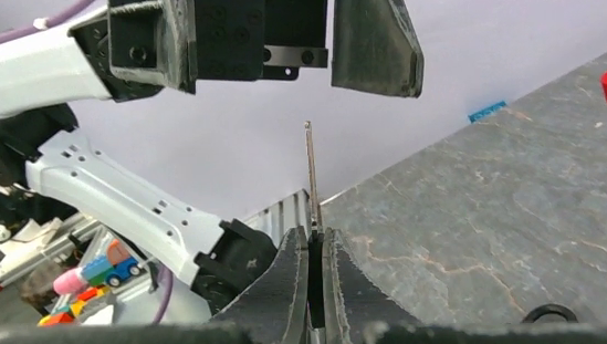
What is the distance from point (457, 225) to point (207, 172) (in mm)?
428

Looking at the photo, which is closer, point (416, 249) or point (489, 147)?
point (416, 249)

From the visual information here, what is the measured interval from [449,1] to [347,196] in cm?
32.5

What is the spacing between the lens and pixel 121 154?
2.562 ft

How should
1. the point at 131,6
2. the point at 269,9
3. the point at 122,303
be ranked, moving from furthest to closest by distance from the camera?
the point at 122,303 → the point at 269,9 → the point at 131,6

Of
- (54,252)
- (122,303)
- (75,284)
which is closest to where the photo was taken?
(122,303)

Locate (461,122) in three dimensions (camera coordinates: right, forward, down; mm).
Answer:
(263, 784, -82)

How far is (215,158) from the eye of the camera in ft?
2.60

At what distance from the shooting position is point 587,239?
0.44m

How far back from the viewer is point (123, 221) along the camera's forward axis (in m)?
0.47

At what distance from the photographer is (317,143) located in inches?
31.07

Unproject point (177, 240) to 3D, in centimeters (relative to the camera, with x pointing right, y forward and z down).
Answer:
(-12.2, 46.8, 6.7)

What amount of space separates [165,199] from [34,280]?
1.02 metres

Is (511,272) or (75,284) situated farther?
(75,284)

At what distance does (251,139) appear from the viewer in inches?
30.73

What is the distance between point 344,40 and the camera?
18.6 cm

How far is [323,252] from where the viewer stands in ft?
0.39

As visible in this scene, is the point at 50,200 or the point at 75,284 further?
the point at 50,200

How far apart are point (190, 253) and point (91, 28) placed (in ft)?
0.75

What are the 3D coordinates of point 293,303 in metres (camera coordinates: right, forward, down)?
(-0.002, 0.086, 0.024)

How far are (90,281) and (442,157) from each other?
696 millimetres

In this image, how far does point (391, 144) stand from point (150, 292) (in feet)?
1.57

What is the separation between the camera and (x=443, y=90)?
758 mm
